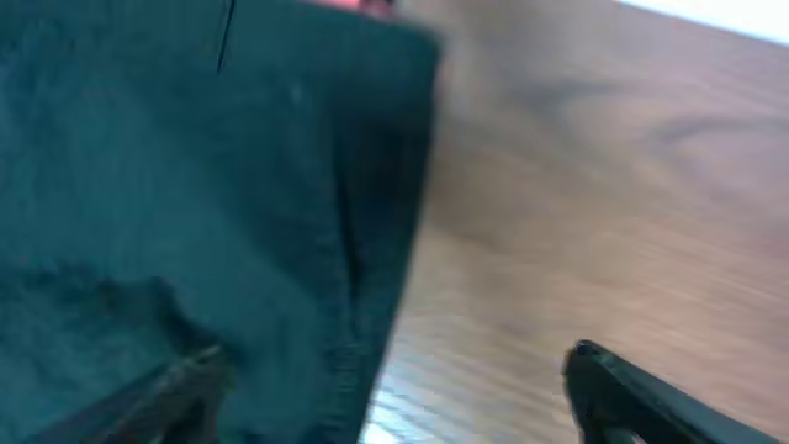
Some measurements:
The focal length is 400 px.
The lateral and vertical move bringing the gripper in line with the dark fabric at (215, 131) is 9.1 centimeters to the left and 2.6 centimeters up.
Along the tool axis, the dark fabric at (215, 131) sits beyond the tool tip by 12.8 centimeters.
